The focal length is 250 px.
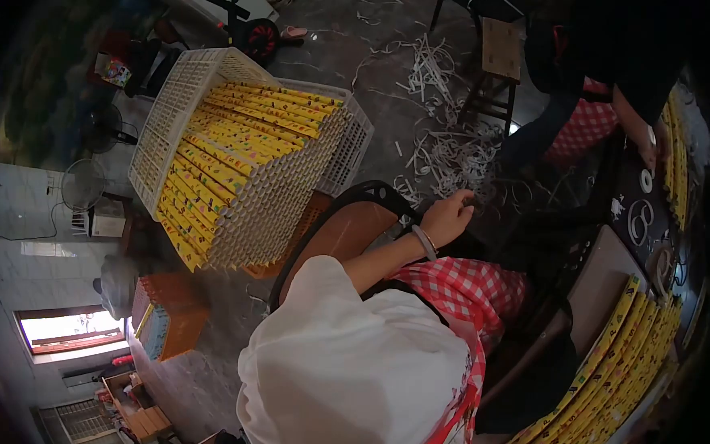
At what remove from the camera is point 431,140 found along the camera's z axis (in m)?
1.19

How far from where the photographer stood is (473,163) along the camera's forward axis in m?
1.12

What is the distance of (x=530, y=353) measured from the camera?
375 millimetres

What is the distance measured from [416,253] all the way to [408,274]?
0.11m

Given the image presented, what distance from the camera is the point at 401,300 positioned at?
1.192 ft

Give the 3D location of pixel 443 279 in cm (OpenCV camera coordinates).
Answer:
(16.8, 10.7, 43.7)

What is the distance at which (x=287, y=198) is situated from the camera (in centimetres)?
83.0

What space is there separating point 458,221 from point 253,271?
91.9 centimetres

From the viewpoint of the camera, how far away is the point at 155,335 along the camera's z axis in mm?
1208

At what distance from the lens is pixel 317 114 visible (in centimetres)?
77.1

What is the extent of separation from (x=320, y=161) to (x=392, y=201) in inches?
15.80

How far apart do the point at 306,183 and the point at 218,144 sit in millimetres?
349

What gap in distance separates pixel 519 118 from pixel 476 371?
1409mm

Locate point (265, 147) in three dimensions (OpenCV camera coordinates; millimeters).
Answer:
(-279, -235, 715)

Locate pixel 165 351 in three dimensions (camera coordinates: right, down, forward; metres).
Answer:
(-1.514, 1.048, 1.347)

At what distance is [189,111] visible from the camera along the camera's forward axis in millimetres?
603

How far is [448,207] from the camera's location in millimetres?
365
